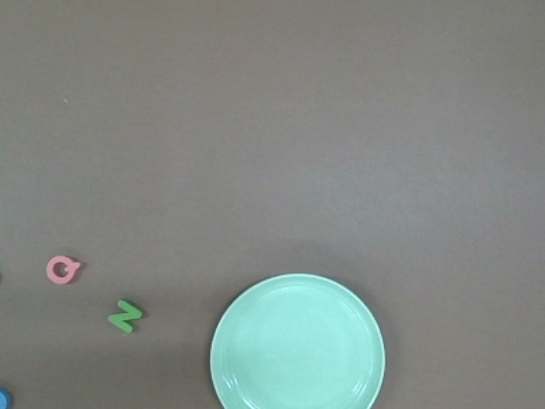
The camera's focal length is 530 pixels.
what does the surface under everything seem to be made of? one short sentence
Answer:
It looks like a smooth, matte brownish-grey sheet or tabletop, but the exact material isn't clear.
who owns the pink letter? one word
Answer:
Unknown
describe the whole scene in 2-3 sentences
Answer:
A round mint green plate sits at the bottom of a plain brownish-grey surface, cut off slightly by the frame edge. To its left are a small green letter that looks like an N or Z and a pink letter that looks like a Q. Part of a blue object shows in the bottom left corner, and the rest of the surface is mostly empty.
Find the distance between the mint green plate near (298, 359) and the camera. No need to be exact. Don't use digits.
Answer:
Six hundred six millimetres
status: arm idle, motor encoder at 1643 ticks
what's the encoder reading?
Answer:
1643 ticks
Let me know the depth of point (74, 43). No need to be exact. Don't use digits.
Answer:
Six hundred forty-six millimetres
